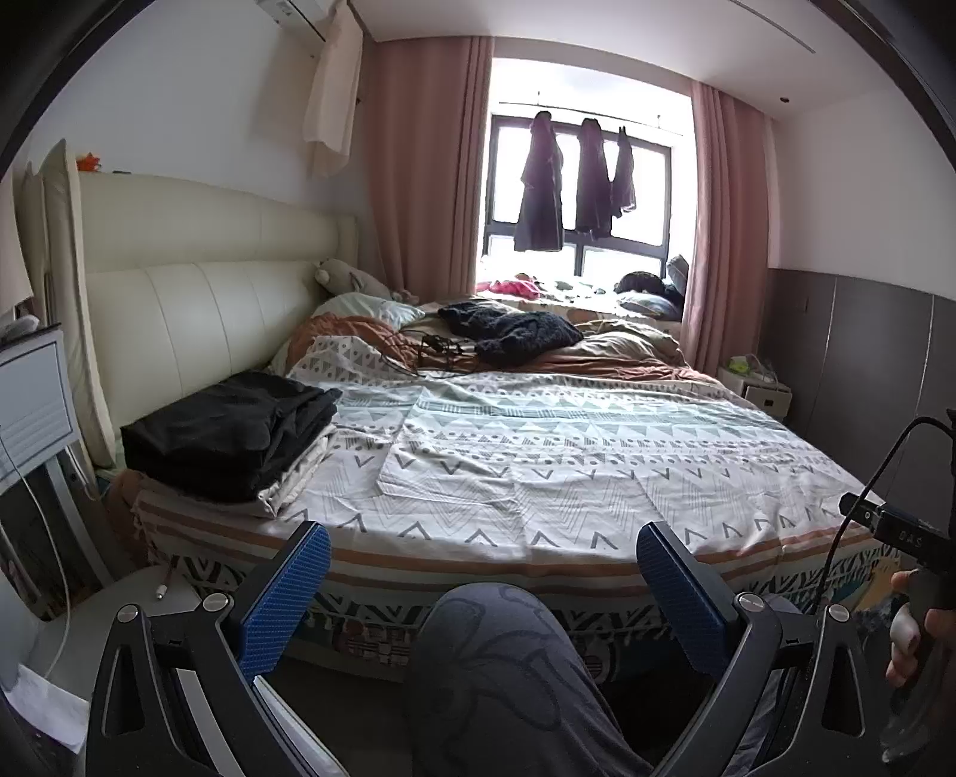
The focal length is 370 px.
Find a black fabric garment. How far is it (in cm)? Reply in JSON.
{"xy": [506, 338], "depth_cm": 125.2}
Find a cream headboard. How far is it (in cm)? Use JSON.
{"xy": [220, 292], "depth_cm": 82.8}
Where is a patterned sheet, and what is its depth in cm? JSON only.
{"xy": [529, 481], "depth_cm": 57.5}
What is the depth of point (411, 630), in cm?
42.2
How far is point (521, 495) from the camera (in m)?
0.53
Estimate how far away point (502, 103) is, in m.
1.96
